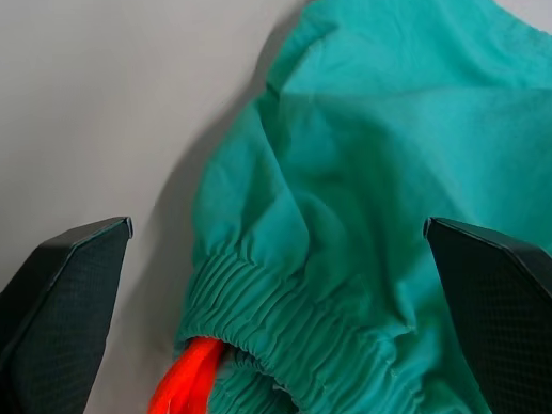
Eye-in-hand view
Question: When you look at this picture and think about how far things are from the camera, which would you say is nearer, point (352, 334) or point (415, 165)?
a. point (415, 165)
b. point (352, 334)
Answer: b. point (352, 334)

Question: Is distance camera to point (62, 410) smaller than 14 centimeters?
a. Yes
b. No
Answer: a. Yes

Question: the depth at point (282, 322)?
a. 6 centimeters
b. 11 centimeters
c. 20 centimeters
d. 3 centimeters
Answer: b. 11 centimeters

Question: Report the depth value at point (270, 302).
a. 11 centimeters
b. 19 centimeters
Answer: a. 11 centimeters

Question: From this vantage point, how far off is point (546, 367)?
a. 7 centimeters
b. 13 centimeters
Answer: a. 7 centimeters

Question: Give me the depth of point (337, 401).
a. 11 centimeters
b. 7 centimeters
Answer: a. 11 centimeters

